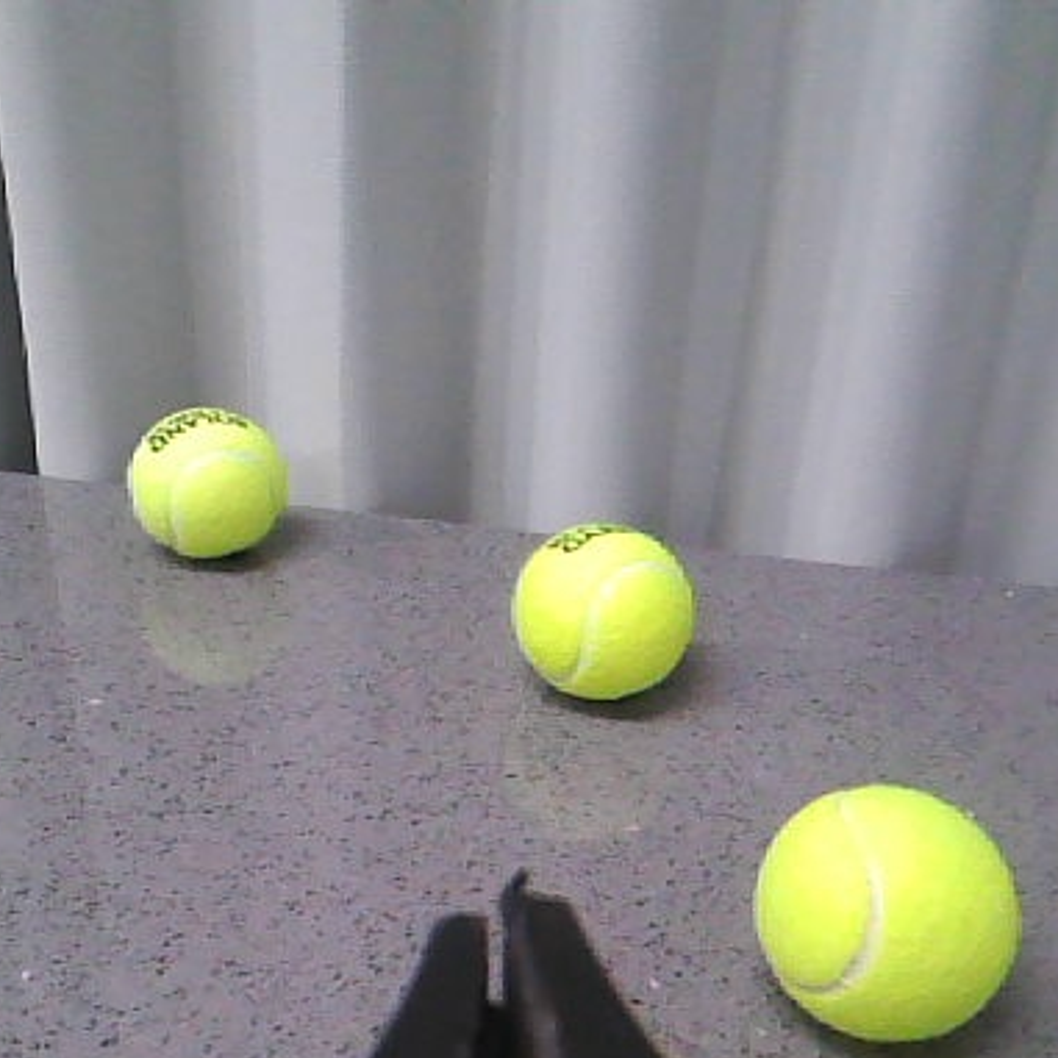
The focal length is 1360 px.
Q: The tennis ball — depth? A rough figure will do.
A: 344 millimetres.
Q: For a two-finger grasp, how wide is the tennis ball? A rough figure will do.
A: 67 millimetres.
